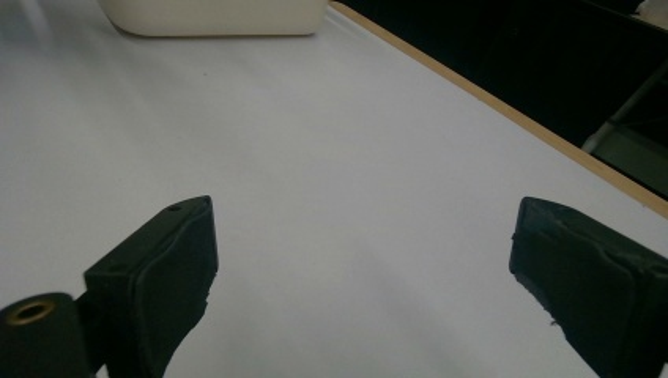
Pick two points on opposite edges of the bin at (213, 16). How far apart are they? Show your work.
True span ≈ 22.6 cm
Edges: (109, 18), (322, 18)
Span in the image = 322 − 109 = 213 px
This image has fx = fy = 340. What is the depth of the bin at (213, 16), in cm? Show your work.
Distance from the camera = focal length × true span ÷ span in the image = 340 × 22.6 ÷ 213 = 36.1 cm
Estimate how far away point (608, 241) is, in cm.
6.5
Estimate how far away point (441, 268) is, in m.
0.213
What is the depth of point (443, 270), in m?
0.212
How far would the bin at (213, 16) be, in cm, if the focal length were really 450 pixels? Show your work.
Distance from the camera = focal length × true span ÷ span in the image = 450 × 22.6 ÷ 213 = 47.7 cm
